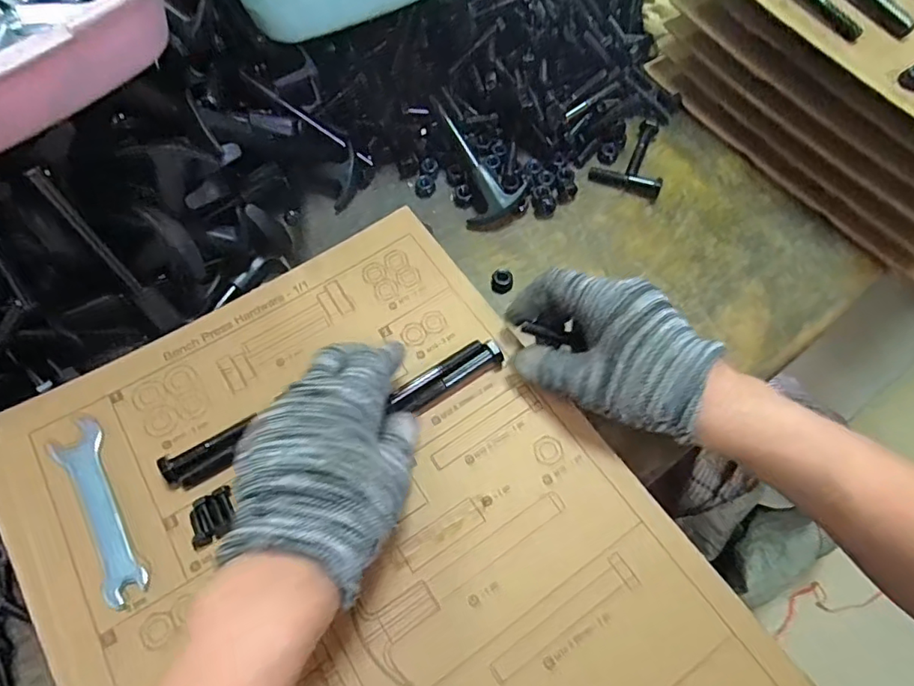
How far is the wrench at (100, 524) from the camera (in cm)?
31.1
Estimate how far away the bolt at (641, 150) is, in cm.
46.7
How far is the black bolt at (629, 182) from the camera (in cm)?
45.5
